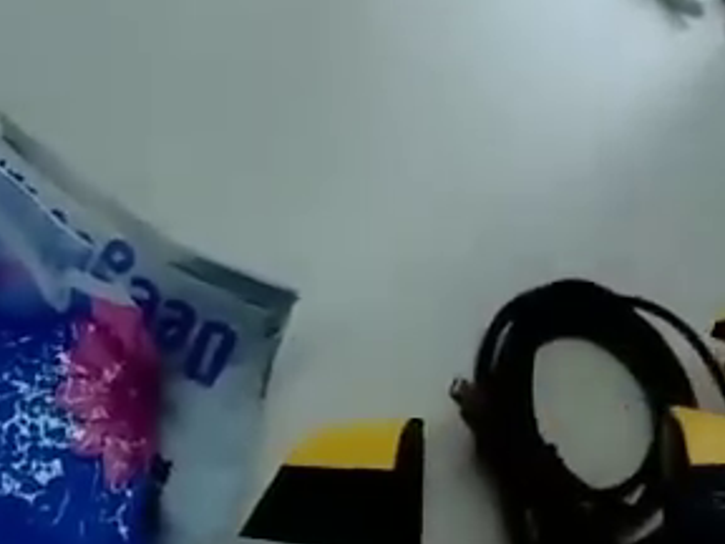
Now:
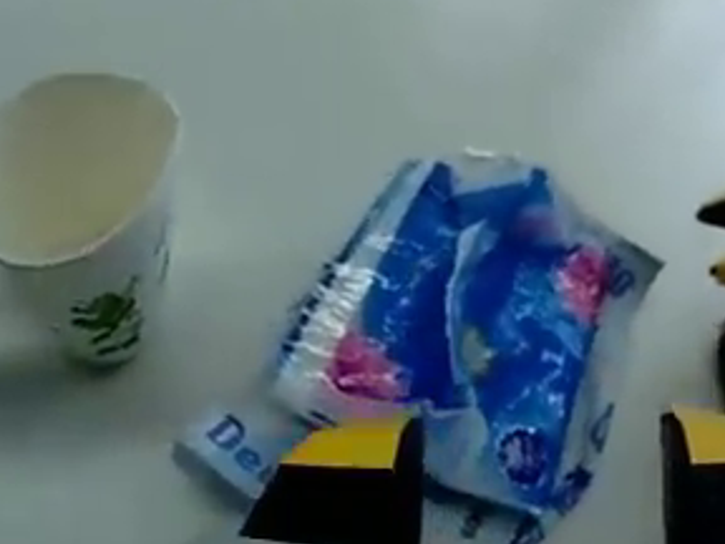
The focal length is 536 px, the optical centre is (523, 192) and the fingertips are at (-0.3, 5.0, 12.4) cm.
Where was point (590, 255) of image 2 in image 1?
[107, 316]
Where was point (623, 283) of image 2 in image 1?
[213, 351]
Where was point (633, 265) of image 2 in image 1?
[227, 309]
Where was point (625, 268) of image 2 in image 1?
[210, 319]
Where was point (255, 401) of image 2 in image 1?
out of view
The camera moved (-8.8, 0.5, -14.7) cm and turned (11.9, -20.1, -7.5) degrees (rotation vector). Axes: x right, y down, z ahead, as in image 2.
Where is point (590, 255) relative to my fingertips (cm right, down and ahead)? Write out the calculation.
Match in image 1: (107, 316)
Lens distortion: too large to triangulate
Estimated depth ≈ 25.2 cm
Right of the camera = (x - centre x) × depth / focal length = (590 - 523) × 25.2 / 536 = 3.1 cm
Down from the camera = (y - centre y) × depth / focal length = (255 - 192) × 25.2 / 536 = 3.0 cm
From the fingertips = (right, down, depth) - fingertips = (3.1, 3.0, 25.2) - (-0.3, 5.0, 12.4) = (3.4, -2.0, 12.8) cm
Is that point where the fingertips would close? no
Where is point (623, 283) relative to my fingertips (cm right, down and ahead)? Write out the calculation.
Match in image 1: (213, 351)
Lens distortion: too large to triangulate
Estimated depth ≈ 26.5 cm
Right of the camera = (x - centre x) × depth / focal length = (623 - 523) × 26.5 / 536 = 4.9 cm
Down from the camera = (y - centre y) × depth / focal length = (283 - 192) × 26.5 / 536 = 4.5 cm
From the fingertips = (right, down, depth) - fingertips = (4.9, 4.5, 26.5) - (-0.3, 5.0, 12.4) = (5.2, -0.5, 14.1) cm
Is that point where the fingertips would close? no
